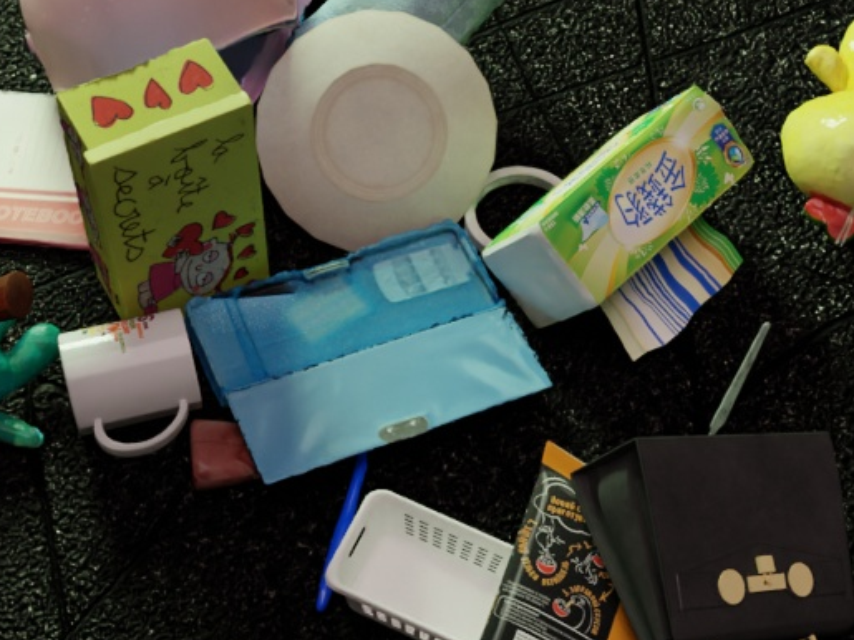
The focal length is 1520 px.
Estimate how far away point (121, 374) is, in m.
1.059
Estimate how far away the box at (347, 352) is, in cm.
112.8
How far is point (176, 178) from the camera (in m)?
1.054
